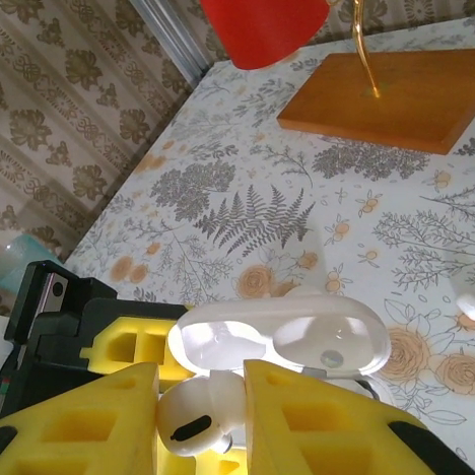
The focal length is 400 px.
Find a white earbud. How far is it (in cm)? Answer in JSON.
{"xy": [195, 416], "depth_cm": 8.3}
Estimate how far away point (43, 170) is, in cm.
67.5
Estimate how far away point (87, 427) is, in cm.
7.2
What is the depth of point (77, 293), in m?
0.175
